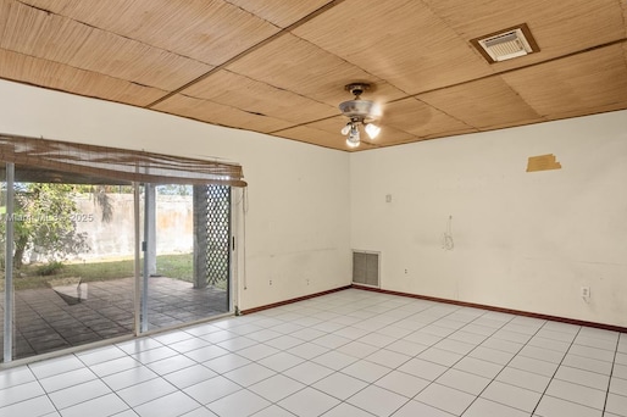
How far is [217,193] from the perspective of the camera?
5.20m

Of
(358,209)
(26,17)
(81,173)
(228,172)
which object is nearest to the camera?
(26,17)

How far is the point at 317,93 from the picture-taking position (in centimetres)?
369

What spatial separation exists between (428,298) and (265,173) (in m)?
3.35

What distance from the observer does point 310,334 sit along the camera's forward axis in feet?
14.3

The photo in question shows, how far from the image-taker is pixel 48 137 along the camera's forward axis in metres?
3.65

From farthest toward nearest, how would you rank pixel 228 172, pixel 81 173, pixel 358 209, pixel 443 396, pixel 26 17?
1. pixel 358 209
2. pixel 228 172
3. pixel 81 173
4. pixel 443 396
5. pixel 26 17

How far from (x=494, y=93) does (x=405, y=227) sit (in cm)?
298

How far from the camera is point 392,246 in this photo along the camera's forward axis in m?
6.43

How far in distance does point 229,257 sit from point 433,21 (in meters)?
3.98

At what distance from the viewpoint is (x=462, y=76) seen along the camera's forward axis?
3.23 meters

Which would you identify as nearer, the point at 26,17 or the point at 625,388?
the point at 26,17

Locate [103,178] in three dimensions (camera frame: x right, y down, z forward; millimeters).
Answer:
(-2309, -324, 4090)

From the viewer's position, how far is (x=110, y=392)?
118 inches

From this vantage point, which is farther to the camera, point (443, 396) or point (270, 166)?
point (270, 166)

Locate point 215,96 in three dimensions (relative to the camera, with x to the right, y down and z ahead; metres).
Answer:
(-1.02, -1.16, 3.85)

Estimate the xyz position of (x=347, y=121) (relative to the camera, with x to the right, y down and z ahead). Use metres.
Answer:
(0.45, -1.14, 4.79)

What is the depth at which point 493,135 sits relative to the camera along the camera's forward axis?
5.25 metres

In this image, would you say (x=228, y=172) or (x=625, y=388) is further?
(x=228, y=172)

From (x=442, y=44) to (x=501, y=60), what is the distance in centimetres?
64

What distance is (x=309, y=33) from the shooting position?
2.51m

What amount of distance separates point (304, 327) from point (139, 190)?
8.53 feet

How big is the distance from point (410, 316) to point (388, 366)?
1.78 metres
